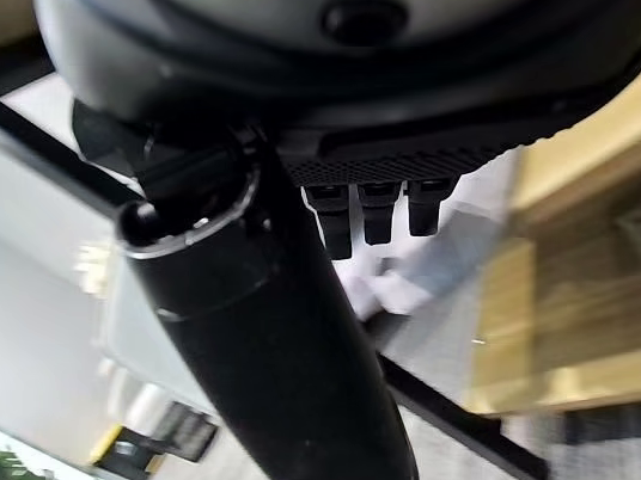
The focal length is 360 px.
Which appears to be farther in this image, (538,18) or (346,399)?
(346,399)

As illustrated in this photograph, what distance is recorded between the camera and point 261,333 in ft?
0.22

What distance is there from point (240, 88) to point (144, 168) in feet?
0.07

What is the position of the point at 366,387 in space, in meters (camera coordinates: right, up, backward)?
(0.010, -0.034, -0.079)

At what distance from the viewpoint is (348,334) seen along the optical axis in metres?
0.08

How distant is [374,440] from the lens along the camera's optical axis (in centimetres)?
8.2

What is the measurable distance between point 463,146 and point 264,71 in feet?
0.12

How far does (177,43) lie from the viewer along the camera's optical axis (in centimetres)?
4.8

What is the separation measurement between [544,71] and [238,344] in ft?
0.21

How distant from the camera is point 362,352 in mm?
79

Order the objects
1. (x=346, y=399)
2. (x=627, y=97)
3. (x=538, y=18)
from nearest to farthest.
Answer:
(x=538, y=18), (x=346, y=399), (x=627, y=97)

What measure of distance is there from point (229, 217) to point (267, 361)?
0.095ft

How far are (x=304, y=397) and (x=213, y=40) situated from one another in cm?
6.4

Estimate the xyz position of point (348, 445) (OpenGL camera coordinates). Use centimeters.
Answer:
(0.6, -4.8, -8.0)

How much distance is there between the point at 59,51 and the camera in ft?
0.17

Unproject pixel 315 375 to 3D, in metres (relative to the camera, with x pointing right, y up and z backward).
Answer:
(-0.001, -0.028, -0.072)

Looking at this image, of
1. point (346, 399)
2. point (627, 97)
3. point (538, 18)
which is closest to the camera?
point (538, 18)

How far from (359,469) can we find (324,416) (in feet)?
0.07

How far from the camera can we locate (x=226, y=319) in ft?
0.21

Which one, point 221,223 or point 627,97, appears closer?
point 221,223

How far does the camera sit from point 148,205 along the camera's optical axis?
6.3cm

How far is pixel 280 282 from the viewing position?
0.07 metres
